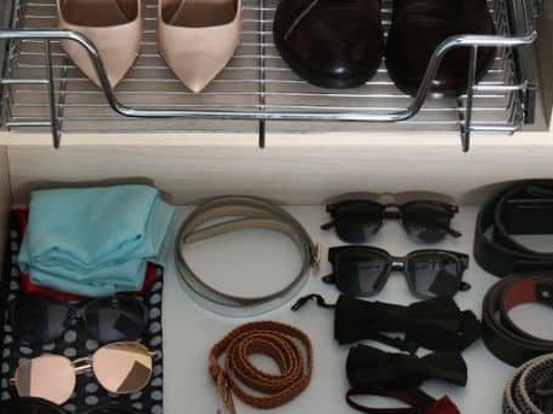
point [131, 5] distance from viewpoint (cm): 235.1
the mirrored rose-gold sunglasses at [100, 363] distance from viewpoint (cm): 234.8
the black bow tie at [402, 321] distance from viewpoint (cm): 234.9
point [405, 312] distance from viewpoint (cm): 235.7
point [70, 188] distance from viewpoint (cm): 242.8
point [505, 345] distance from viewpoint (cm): 232.0
